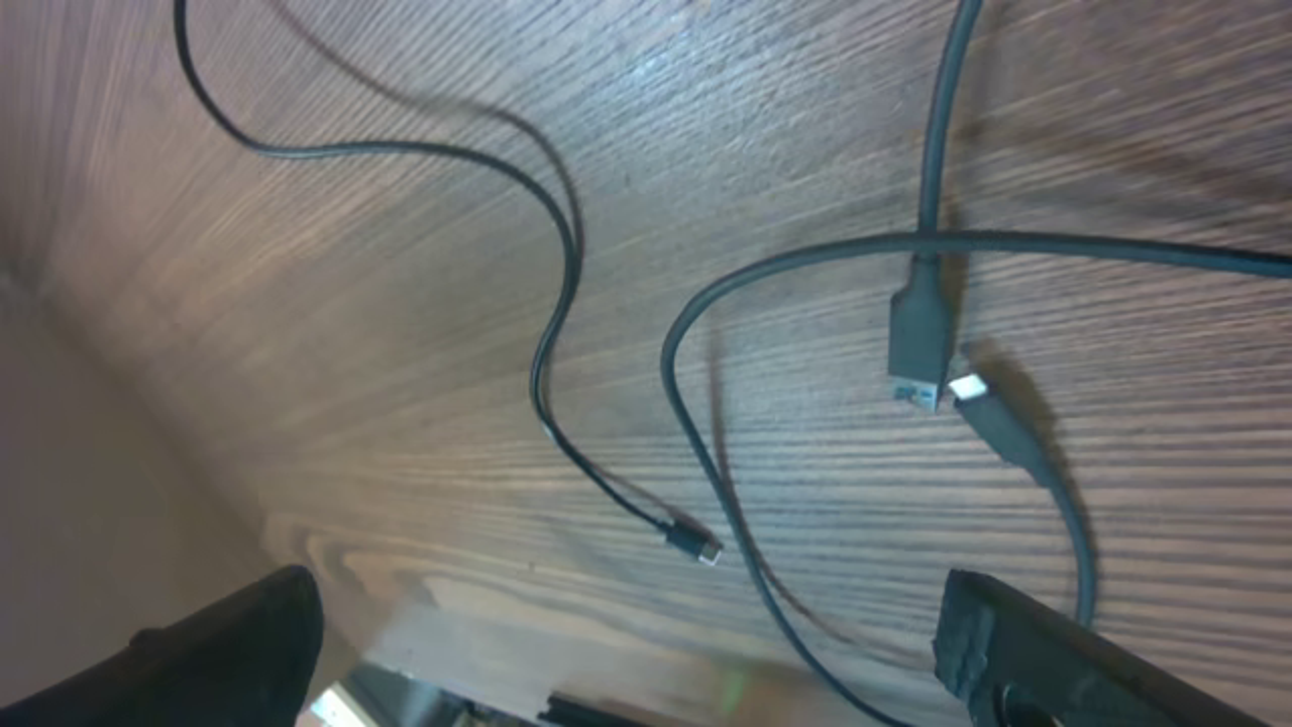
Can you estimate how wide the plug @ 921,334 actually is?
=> 0.6 in.
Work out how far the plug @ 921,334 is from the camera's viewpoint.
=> 6.6 in.
